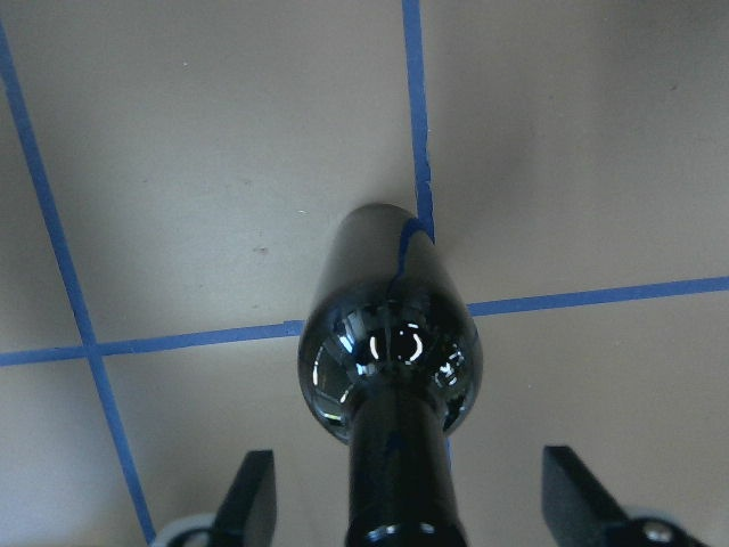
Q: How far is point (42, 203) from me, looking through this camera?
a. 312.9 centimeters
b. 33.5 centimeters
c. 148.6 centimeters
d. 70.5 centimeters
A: b. 33.5 centimeters
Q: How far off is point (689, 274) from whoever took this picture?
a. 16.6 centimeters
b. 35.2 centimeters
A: b. 35.2 centimeters
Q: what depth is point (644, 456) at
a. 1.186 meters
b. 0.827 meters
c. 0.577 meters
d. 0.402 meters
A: d. 0.402 meters
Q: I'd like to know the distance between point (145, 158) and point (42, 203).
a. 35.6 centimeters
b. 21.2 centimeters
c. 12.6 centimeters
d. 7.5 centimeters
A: d. 7.5 centimeters
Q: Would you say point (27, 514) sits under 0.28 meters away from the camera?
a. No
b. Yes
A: a. No
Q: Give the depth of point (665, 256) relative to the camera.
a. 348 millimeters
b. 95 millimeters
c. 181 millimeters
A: a. 348 millimeters
